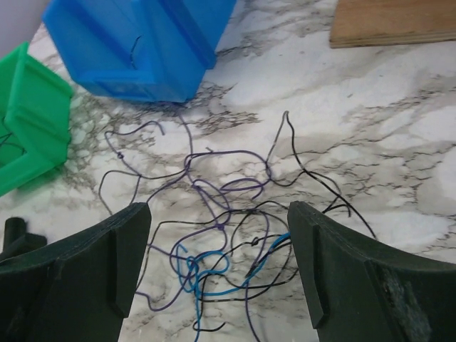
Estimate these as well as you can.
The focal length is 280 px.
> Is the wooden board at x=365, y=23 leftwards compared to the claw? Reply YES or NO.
NO.
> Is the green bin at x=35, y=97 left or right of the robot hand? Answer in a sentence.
From the hand's current position, the green bin at x=35, y=97 is to the left.
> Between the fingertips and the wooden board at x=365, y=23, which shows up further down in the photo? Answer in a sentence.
The fingertips are further down in the photo.
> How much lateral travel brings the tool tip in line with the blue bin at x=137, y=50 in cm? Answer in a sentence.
The off-center distance of the blue bin at x=137, y=50 from the gripper centerline is 11.6 centimetres to the left.
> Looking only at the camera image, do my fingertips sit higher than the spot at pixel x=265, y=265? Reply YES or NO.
YES.
